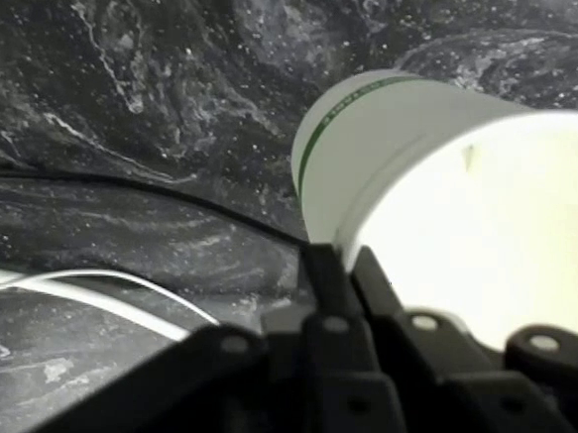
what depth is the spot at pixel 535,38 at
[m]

0.338 meters

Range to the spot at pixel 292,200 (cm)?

37.8 centimeters

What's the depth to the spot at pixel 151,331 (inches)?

17.0 inches

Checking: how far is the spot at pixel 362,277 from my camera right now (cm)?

15.3 centimeters

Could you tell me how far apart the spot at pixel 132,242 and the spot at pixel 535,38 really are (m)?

0.220 meters

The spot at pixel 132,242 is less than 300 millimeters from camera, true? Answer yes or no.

no

